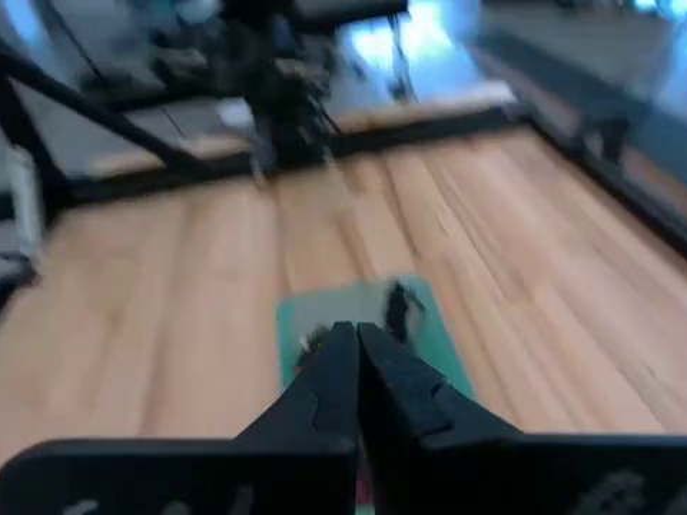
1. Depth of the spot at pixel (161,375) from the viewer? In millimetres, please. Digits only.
415
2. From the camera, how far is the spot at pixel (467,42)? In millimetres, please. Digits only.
3783
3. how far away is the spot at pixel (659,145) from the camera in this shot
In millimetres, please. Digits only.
2257
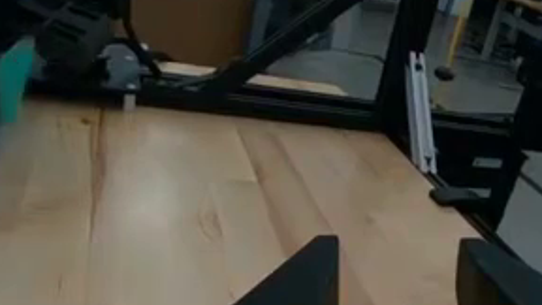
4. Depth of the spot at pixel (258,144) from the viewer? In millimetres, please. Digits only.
652
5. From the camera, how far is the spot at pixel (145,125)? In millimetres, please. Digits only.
641
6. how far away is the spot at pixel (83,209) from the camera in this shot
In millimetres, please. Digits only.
468
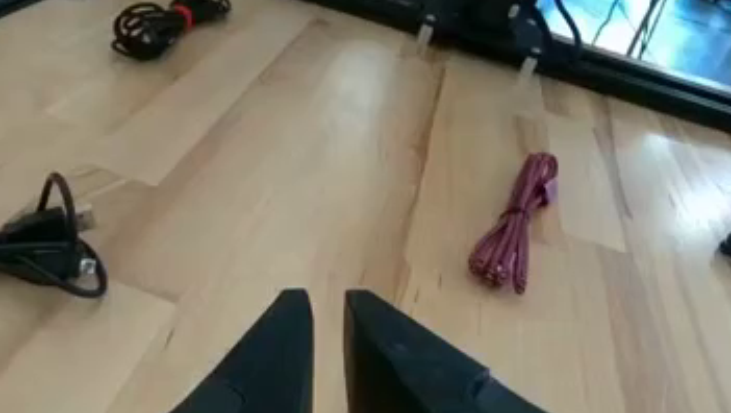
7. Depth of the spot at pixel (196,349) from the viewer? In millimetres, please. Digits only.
266
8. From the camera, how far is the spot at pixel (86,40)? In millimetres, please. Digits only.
476
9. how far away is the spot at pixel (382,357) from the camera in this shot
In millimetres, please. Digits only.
86
